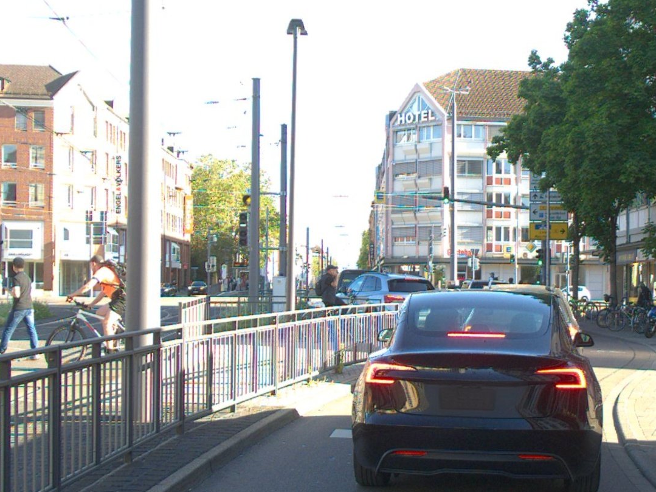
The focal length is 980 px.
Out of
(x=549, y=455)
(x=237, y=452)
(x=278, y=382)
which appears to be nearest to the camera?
(x=549, y=455)

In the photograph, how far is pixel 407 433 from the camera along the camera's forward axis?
653 centimetres

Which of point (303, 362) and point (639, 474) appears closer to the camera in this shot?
point (639, 474)

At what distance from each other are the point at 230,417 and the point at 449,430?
13.0 ft

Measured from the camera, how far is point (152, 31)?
32.8ft

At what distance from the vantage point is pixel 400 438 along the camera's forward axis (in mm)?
6501

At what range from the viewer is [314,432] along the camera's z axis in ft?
32.2

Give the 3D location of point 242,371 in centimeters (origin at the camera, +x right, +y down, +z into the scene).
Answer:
(-89, 127, 1047)

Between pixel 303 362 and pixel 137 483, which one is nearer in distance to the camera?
pixel 137 483

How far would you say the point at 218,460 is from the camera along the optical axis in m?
7.89

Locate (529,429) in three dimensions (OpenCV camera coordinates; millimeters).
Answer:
(1345, 1169, 6468)

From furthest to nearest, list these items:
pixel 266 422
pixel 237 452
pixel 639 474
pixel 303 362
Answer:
pixel 303 362
pixel 266 422
pixel 237 452
pixel 639 474

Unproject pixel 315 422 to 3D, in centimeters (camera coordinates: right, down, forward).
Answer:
(-13, 179, 1042)

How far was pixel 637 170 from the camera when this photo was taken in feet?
88.6

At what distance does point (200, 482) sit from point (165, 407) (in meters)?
1.17

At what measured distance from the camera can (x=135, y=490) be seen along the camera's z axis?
6.59 meters

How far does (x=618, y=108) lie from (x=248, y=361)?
20.0m

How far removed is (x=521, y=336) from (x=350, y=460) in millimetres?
2540

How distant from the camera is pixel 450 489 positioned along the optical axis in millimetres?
6927

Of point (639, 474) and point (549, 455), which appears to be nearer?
point (549, 455)

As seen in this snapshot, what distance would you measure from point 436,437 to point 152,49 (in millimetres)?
5206

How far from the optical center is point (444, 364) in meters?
6.59

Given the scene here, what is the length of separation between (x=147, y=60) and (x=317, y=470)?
436cm
